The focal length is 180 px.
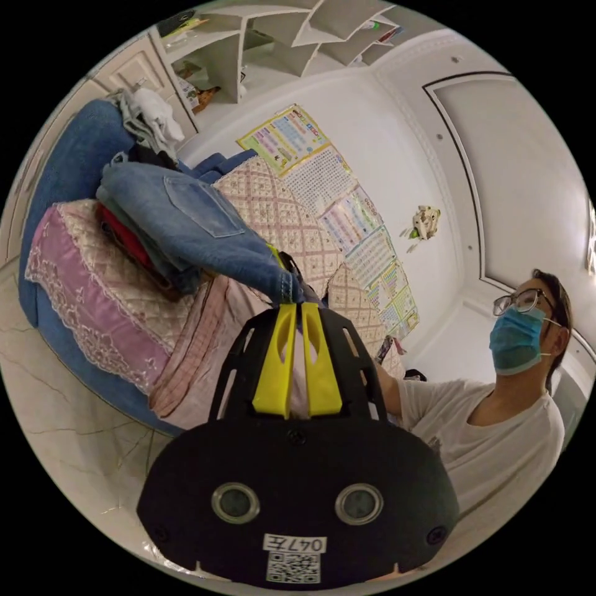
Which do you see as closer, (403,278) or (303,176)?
(303,176)

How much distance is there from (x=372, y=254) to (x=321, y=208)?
1.036 m

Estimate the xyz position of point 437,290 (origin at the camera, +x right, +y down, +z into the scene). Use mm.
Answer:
(3297, -291, 3428)

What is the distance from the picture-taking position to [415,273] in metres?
2.905

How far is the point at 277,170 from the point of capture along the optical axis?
1.543 metres

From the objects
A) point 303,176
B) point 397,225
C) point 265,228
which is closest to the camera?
point 265,228

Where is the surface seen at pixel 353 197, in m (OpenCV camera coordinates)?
(0.693, -1.361, 1.955)

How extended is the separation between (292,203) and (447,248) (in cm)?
369.7

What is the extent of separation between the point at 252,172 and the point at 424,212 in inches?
108.68

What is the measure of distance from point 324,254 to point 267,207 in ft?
2.069

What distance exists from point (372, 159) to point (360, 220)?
2.958 ft

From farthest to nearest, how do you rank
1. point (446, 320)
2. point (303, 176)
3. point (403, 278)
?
point (446, 320) > point (403, 278) > point (303, 176)

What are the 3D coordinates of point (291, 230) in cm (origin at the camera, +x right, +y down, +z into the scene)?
(-6.4, -55.8, 128.6)

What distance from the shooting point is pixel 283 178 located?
159.8 cm

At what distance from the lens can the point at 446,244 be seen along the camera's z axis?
2841 mm

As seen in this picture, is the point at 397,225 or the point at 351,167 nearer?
the point at 351,167

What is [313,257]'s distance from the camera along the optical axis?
4.706ft

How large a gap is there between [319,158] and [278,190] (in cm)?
100.7

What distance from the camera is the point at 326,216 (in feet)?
6.433

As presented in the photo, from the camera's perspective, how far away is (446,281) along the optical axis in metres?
3.403

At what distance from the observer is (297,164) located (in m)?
1.605

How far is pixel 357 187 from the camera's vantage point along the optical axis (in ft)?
6.255

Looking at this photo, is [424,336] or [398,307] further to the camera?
[424,336]
